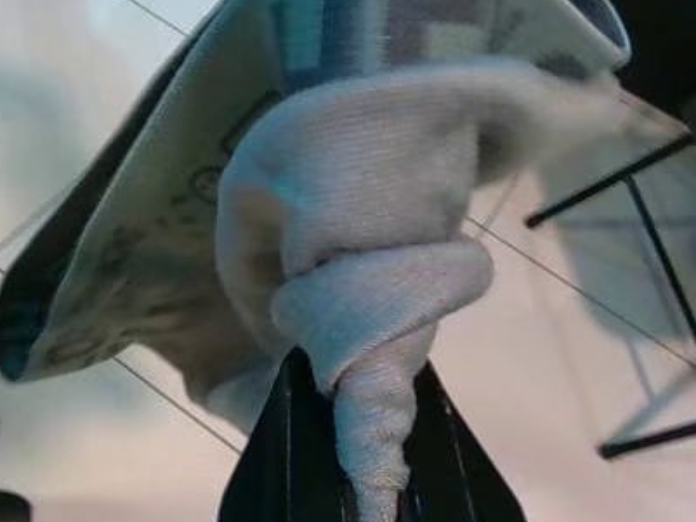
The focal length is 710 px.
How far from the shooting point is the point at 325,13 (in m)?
0.086

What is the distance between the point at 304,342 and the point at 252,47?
1.69 inches

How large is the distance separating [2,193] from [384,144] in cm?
90.6

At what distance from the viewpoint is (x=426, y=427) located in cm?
8.0

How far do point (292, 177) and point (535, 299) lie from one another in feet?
3.100

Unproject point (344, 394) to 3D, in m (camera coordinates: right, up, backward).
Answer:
(0.000, -0.015, -0.078)

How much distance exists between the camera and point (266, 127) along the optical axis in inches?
3.41

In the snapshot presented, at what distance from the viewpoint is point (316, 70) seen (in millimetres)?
87

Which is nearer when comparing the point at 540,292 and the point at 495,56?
the point at 495,56

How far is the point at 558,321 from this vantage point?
98.4 centimetres

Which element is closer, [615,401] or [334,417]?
[334,417]

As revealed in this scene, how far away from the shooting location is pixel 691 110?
816 mm

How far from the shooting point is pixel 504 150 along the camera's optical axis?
0.314 ft

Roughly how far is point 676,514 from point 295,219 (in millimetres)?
968

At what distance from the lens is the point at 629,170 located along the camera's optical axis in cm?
95.3

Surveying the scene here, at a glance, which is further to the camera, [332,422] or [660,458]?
[660,458]

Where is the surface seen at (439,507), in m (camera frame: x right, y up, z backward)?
(0.009, -0.025, -0.073)

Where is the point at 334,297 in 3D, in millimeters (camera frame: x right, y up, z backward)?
(-2, -4, -79)

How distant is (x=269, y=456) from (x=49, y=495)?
0.752 m

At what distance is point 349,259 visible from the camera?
81 mm

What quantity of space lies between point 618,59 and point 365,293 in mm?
56
